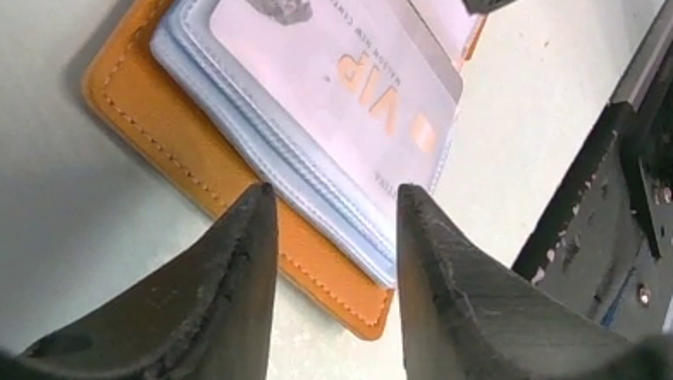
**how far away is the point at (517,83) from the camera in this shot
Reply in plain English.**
Measured from the camera, the point at (517,83) is 28.7 cm away.

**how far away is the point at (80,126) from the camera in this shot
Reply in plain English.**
Measured from the camera, the point at (80,126) is 13.8 cm away.

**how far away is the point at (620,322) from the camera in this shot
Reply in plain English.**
Measured from the camera, the point at (620,322) is 35.6 cm away.

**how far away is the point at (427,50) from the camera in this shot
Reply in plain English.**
Measured from the camera, the point at (427,50) is 21.7 cm away.

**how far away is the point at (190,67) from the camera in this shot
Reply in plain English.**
Measured from the camera, the point at (190,67) is 14.9 cm away.

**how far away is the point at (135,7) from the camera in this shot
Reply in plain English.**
Measured from the camera, the point at (135,7) is 14.5 cm away.

